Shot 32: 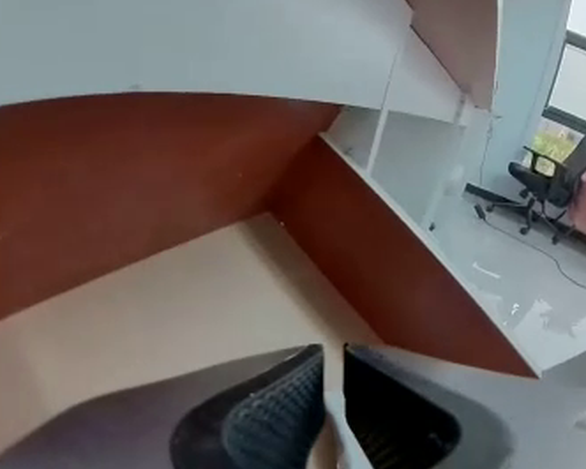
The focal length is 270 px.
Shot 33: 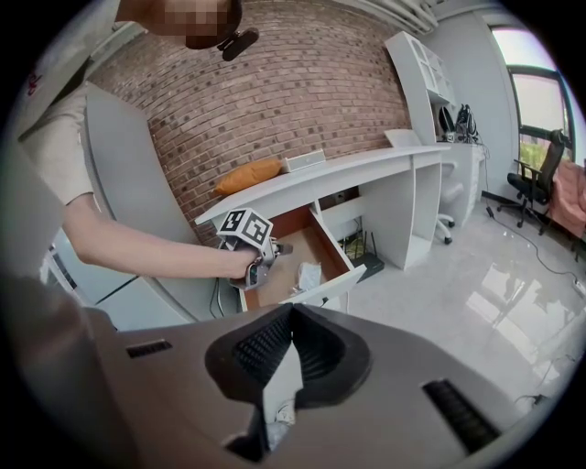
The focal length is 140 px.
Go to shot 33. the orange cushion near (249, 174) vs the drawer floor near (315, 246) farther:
orange cushion
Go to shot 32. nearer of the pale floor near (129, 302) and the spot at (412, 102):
pale floor near (129, 302)
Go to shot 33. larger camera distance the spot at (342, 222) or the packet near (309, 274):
spot at (342, 222)
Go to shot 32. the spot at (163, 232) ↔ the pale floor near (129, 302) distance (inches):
2
